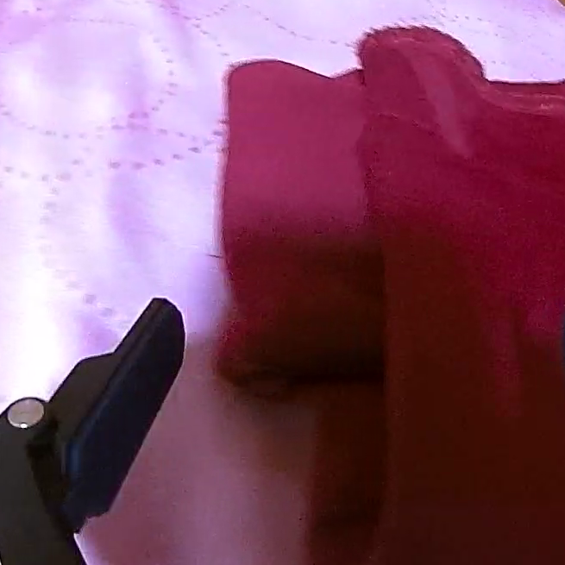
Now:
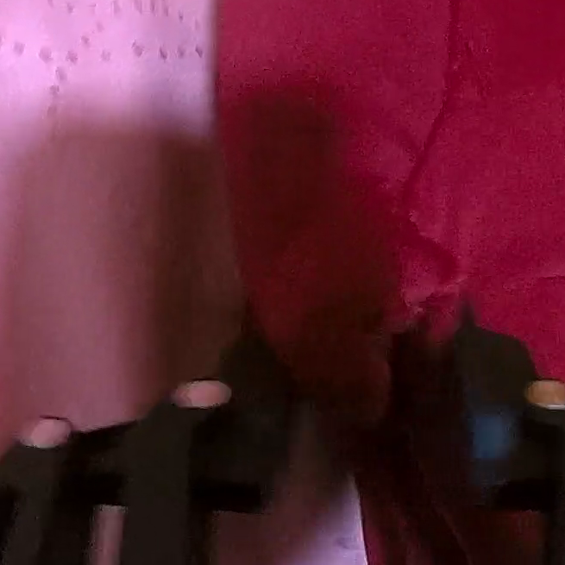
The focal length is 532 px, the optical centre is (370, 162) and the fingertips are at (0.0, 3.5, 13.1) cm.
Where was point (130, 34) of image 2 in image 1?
[110, 154]
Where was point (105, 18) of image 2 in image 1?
[92, 143]
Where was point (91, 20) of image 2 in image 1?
[81, 146]
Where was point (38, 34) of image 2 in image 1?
[40, 162]
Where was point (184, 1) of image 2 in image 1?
[167, 116]
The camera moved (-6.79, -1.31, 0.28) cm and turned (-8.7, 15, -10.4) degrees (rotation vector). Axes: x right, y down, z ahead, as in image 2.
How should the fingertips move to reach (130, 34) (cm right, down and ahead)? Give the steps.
In image 1: (110, 154)
Lens distortion: significant, but it mostly cancels in the depth
Without the rotation = (110, 154) rotated by (8.7, -15, 10.4) degrees = (-86, -9)
Parallax in x = -86 - 130 = -216 px
Pixels from centre = -86 - 370 = -456 px
Depth = (focal length × move right - pixels from centre × move ahead) / parallax = (532 × (-6.79) - (-456) × 0.28) / (-216) = (-3612.28 - (-127.68)) / (-216) = -3484.6 / (-216) = 16.1 cm
Right of the camera ≈ -8.0 cm
Down from the camera ≈ -4.2 cm
From the fingertips = (right, down, depth) - fingertips = (-8.0, -4.2, 16.1) - (0.0, 3.5, 13.1) = (-8.0, -7.7, 3.0) cm
Between the fingers? no
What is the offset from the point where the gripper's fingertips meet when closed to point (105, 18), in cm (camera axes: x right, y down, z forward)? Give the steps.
In image 1: (92, 143)
Lens distortion: significant, but it mostly cancels in the depth
Without the rotation = (92, 143) rotated by (8.7, -15, 10.4) degrees = (-111, -28)
Parallax in x = -111 - 105 = -216 px
Pixels from centre = -111 - 370 = -481 px
Depth = (focal length × move right - pixels from centre × move ahead) / parallax = (532 × (-6.79) - (-481) × 0.28) / (-216) = (-3612.28 - (-134.68)) / (-216) = -3477.6 / (-216) = 16.1 cm
Right of the camera ≈ -9.1 cm
Down from the camera ≈ -4.9 cm
From the fingertips = (right, down, depth) - fingertips = (-9.1, -4.9, 16.1) - (0.0, 3.5, 13.1) = (-9.1, -8.4, 3.0) cm
Between the fingers? no
